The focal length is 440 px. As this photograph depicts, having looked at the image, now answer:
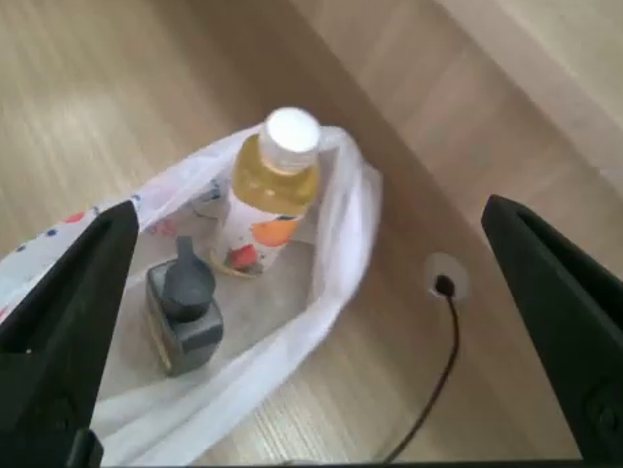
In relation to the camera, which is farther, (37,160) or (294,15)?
(294,15)

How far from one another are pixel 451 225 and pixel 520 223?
0.417 m

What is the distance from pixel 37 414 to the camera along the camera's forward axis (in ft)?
0.215

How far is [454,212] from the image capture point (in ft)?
1.728

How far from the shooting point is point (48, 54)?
0.437 meters

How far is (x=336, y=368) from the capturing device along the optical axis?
410mm

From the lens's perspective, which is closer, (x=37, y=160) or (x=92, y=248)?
(x=92, y=248)

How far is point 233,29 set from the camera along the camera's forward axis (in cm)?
53.3

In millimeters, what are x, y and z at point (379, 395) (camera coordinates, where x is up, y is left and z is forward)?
(-148, -62, 412)

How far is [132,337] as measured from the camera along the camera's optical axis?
1.170 feet

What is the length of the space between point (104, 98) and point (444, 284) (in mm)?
406

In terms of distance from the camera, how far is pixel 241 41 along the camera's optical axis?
0.528m

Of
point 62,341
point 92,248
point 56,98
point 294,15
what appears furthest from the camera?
point 294,15

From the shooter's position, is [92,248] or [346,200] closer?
[92,248]

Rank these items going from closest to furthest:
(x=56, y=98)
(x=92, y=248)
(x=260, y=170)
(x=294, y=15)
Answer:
(x=92, y=248) → (x=260, y=170) → (x=56, y=98) → (x=294, y=15)

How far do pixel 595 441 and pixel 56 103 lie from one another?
1.579 ft

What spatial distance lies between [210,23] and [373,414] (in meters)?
0.470

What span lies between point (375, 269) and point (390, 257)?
24 mm

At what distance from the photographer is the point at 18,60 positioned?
424mm

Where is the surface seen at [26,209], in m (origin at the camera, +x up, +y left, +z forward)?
(0.021, 0.249, 0.364)

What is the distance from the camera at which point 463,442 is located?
16.45 inches

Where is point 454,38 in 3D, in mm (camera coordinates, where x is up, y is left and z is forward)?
(196, -142, 455)

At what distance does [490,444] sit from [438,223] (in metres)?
0.228
